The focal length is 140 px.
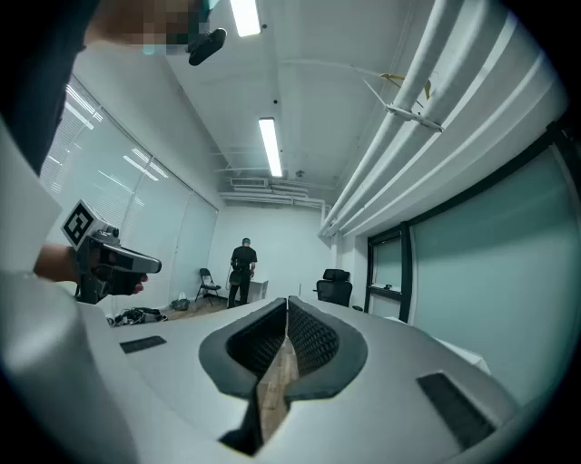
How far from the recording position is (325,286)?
200.3cm

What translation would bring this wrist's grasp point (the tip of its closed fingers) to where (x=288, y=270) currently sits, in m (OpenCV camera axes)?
(-0.019, 1.060, 3.396)

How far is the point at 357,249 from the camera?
2424 millimetres

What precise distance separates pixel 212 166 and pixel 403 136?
153.02 inches

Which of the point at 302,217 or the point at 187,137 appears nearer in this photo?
the point at 187,137

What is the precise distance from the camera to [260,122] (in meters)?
1.568

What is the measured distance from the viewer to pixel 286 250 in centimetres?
365.1

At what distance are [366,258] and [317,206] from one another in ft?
6.202

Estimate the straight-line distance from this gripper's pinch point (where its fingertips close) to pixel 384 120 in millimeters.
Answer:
1134

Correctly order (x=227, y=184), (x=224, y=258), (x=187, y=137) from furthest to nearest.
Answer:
1. (x=227, y=184)
2. (x=224, y=258)
3. (x=187, y=137)

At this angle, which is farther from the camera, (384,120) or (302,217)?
(302,217)

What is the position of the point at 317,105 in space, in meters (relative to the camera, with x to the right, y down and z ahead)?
(0.439, -1.921, 1.694)

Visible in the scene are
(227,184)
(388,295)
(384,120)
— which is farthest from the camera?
(227,184)

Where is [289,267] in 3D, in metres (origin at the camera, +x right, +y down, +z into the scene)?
(-0.002, 1.044, 3.522)

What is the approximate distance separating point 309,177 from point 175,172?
3.064m

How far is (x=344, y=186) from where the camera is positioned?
3068 mm

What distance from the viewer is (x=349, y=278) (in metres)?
2.451

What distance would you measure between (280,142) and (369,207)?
2109mm

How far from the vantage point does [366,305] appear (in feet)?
6.939

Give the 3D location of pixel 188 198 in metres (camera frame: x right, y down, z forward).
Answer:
(-2.179, -0.635, 2.543)

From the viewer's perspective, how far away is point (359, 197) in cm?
160.2

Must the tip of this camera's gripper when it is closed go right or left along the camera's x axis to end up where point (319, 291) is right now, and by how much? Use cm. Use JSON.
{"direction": "right", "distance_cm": 47.1}

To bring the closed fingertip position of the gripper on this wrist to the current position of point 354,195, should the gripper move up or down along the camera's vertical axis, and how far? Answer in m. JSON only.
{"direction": "up", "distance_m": 0.569}

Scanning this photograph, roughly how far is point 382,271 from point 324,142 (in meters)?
2.585

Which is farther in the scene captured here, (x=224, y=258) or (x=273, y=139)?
(x=224, y=258)

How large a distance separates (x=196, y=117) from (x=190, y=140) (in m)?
0.556

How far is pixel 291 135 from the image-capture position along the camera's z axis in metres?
2.303
